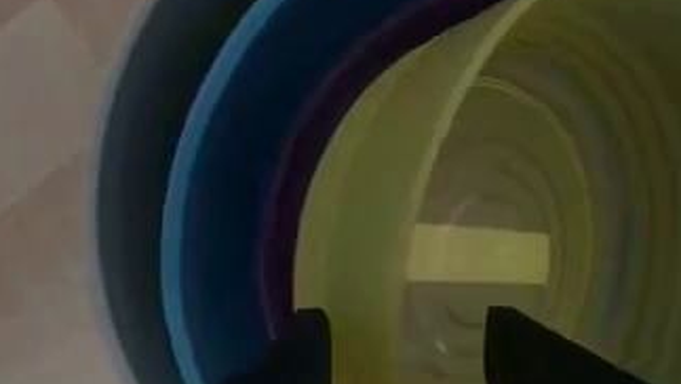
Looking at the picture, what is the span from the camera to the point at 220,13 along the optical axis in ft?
0.678

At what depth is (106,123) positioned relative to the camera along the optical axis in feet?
0.687

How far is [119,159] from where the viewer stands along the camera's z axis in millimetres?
211

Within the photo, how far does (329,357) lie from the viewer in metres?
0.090

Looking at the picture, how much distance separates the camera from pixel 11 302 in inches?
8.43

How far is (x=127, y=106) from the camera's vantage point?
0.209 meters

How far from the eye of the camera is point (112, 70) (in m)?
0.207

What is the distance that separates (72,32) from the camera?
205 mm
